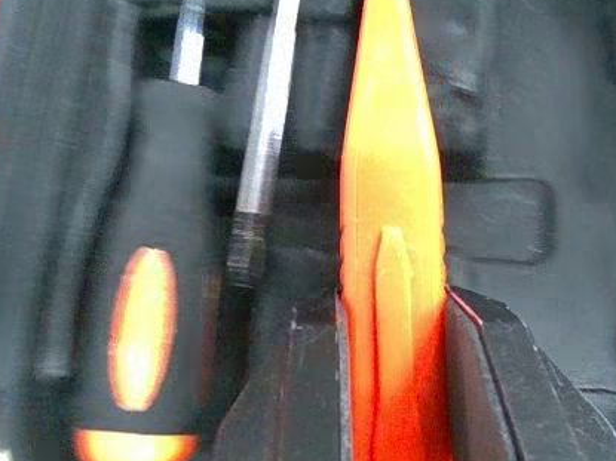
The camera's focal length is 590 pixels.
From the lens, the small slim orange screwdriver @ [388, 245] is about 8.7 cm away.
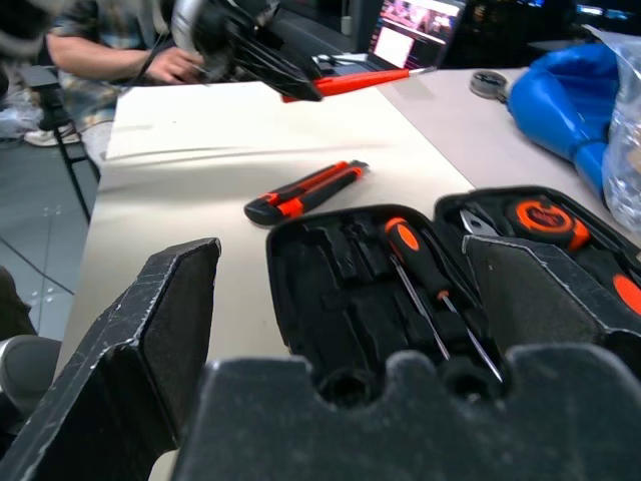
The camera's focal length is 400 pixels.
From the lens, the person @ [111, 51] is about 88.9 cm away.
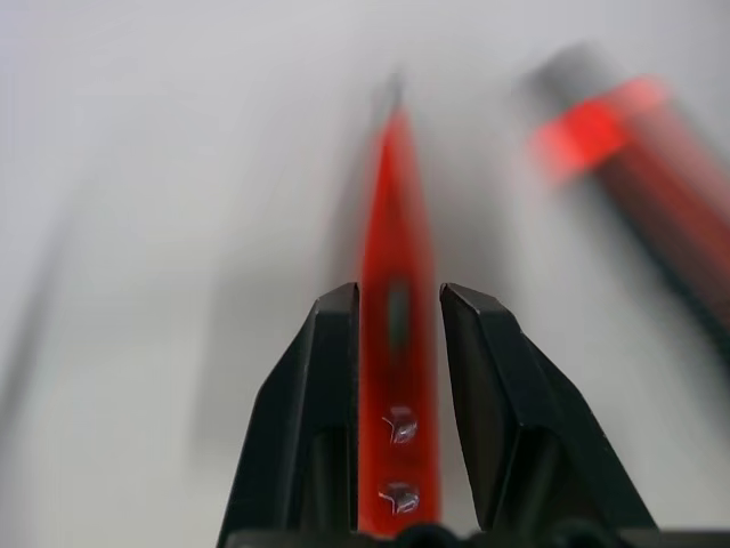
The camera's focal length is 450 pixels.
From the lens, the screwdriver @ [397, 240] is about 10.5 cm away.
